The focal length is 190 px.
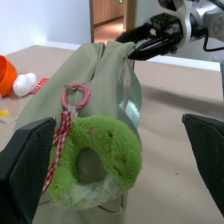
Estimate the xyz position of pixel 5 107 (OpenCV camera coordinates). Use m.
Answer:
(-0.205, -0.010, 0.346)

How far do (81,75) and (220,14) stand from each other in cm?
26.5

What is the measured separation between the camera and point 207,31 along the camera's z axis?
33.0 cm

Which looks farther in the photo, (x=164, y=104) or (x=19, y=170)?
(x=164, y=104)

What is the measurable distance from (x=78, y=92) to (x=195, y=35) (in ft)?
0.911

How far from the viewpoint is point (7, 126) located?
351 millimetres

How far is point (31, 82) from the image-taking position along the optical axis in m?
0.432

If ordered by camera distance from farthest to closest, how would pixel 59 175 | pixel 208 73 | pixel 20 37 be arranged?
pixel 20 37 → pixel 208 73 → pixel 59 175

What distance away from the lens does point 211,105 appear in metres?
0.412

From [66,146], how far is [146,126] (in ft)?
0.834

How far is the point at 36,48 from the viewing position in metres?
0.793

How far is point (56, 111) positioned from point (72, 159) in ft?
0.103

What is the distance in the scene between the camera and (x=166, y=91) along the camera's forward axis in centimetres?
46.5

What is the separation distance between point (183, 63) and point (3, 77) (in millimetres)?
560

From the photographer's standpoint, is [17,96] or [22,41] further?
[22,41]

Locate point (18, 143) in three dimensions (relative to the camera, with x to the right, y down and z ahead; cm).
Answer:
(-3.5, 1.2, 6.7)

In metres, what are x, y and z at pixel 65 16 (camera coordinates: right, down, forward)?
(-0.246, -0.503, 0.953)

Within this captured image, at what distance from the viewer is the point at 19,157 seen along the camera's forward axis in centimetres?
6.1

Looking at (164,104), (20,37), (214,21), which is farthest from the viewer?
(20,37)

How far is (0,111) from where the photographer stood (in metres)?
0.348

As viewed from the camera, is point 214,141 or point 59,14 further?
point 59,14

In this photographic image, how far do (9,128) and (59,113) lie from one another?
0.290 metres

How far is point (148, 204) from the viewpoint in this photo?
0.730 feet
